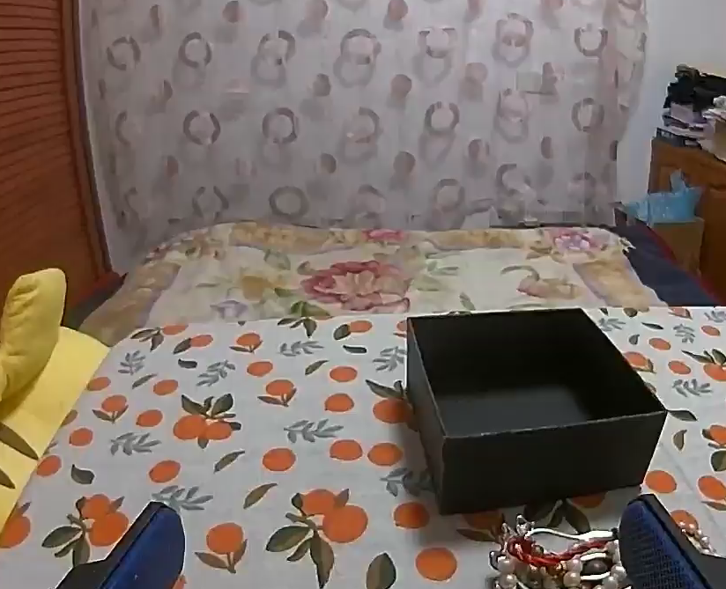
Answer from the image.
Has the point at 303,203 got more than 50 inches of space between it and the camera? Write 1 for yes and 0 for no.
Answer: 1
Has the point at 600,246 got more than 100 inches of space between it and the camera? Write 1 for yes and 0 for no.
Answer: 0
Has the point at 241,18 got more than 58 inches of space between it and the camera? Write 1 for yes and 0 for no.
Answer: 1
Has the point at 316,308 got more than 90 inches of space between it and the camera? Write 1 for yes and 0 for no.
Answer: 0
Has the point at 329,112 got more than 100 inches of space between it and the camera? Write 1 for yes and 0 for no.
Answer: 0
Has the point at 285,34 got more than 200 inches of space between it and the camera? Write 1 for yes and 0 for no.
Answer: 0
